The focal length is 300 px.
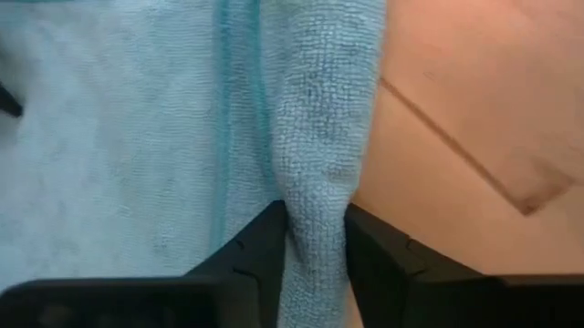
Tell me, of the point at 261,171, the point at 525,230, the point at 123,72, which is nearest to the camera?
the point at 525,230

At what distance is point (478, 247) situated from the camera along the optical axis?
9.6 cm

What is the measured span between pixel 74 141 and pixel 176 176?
71mm

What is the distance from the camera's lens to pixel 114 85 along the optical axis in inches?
5.98

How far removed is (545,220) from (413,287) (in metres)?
0.063

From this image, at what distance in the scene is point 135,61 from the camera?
0.480 ft

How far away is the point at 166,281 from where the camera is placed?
0.035 metres

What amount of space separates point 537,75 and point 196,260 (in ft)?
0.477

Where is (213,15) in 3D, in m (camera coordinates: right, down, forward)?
(-0.034, -0.066, 0.129)

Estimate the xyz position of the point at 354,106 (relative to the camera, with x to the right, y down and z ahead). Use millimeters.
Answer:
(21, -20, 101)

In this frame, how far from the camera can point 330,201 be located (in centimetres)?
9.8

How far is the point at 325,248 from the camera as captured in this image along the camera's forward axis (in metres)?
0.099

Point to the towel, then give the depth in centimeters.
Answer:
(319, 182), 10.0 centimeters

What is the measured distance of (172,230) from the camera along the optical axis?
14.0cm

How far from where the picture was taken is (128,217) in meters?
0.149

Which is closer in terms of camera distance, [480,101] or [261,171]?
[480,101]

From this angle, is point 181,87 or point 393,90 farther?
point 181,87

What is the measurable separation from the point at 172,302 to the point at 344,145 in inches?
3.07
